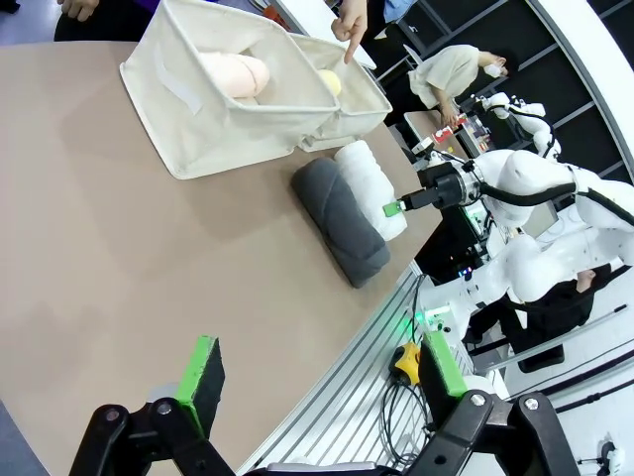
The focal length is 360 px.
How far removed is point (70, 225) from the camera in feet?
1.005

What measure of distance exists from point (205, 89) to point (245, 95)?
0.237 m

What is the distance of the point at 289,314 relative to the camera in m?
0.472

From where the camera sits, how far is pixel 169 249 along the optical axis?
0.385 m

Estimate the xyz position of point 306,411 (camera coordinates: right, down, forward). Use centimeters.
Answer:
(-1.7, 30.4, 60.6)

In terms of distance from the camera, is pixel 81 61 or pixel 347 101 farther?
pixel 347 101

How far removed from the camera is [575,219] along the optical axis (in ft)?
10.242

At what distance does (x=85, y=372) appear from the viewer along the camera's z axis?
0.260 meters

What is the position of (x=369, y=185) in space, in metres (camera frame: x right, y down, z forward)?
(0.104, -0.112, 0.684)

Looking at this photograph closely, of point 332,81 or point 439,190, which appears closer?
point 439,190

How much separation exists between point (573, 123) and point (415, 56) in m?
2.160

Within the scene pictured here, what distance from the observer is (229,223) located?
469mm

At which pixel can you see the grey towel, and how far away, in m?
[342, 219], 0.565 m

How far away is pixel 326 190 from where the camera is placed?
56.4 cm

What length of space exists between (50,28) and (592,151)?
16.352 ft

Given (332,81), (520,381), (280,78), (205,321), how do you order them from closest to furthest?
(205,321) → (280,78) → (332,81) → (520,381)

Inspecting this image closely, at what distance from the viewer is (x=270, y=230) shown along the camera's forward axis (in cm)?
52.0

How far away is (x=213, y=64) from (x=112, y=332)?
16.05 inches
